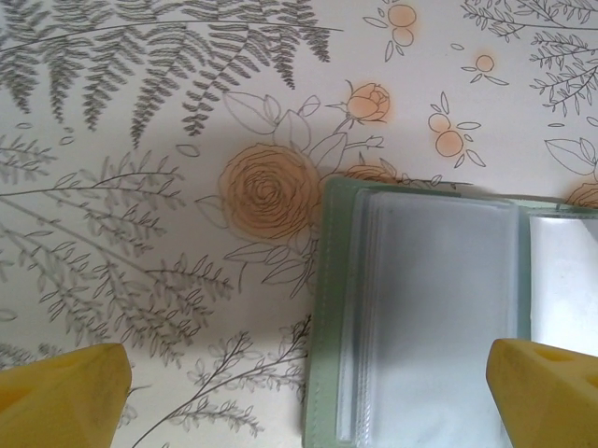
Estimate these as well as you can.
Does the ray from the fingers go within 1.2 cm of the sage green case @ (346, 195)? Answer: Nope.
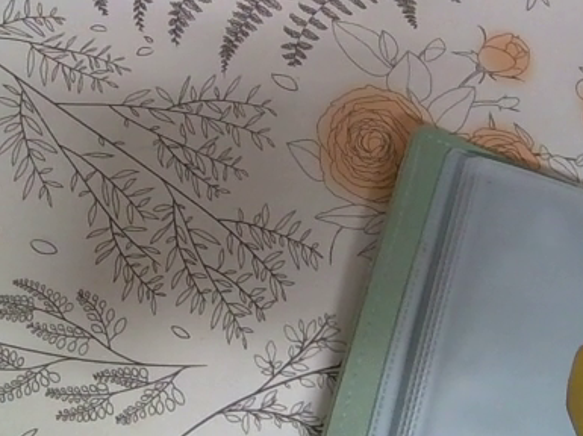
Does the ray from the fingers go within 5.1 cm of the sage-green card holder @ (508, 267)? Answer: Nope.
